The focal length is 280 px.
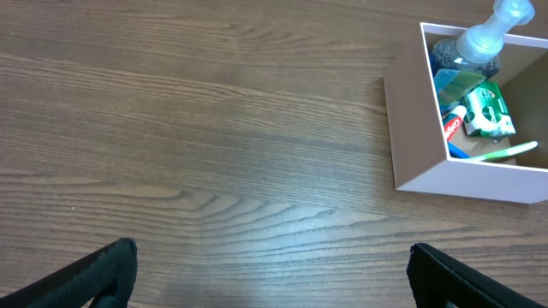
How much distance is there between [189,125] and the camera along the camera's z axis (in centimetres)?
36.4

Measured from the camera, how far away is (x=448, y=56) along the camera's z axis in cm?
32.0

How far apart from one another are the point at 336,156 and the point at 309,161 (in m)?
0.037

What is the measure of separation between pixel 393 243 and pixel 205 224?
221mm

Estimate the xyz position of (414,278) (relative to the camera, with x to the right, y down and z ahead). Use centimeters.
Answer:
(4.7, 4.2, 9.3)

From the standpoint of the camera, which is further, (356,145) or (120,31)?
(120,31)

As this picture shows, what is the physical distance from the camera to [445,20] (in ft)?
1.652

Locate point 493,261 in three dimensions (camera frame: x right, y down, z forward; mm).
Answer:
(262, 127, 329)

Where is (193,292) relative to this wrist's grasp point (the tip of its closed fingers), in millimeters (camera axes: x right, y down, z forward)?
(-83, 108, 190)

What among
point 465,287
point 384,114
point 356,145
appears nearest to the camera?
point 465,287

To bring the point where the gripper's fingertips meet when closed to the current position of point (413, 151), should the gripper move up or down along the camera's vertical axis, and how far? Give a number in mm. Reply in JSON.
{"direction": "up", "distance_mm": 38}

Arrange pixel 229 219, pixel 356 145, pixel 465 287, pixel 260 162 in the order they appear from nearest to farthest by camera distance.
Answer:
pixel 465 287 < pixel 229 219 < pixel 260 162 < pixel 356 145

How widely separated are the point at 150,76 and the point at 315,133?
9.65 inches

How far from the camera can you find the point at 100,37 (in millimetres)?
412

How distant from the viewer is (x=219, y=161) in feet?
1.140

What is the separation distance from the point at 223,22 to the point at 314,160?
10.76 inches

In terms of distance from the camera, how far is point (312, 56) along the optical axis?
1.428 ft

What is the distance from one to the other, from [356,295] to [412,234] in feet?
0.331

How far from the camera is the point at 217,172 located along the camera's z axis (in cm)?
34.1

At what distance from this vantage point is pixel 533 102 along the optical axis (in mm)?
372

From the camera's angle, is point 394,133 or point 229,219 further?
point 394,133

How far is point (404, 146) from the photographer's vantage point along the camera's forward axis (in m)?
0.341

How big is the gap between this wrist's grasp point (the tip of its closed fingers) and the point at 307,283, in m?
0.233

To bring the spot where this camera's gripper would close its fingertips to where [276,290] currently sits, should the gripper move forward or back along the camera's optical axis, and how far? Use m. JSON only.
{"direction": "forward", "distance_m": 0.198}

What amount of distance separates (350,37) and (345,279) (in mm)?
372

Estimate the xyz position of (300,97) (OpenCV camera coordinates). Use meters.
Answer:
(0.037, -0.082, 0.400)

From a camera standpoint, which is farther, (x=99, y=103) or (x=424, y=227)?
(x=99, y=103)
